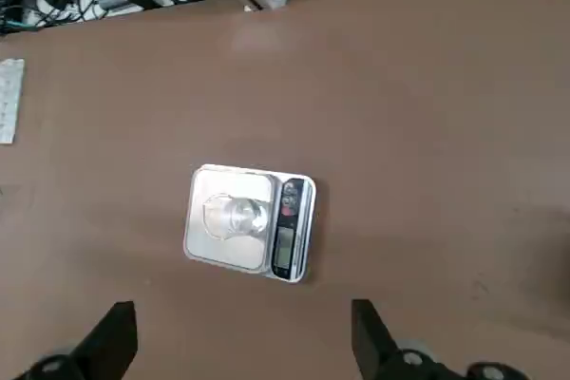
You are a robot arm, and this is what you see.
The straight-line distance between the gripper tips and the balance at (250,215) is 36.6 cm.
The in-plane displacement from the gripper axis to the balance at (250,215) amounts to 1.7 cm left and 4.7 cm down.
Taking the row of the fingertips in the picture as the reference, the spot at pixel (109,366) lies below it.
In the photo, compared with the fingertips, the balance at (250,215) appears higher.
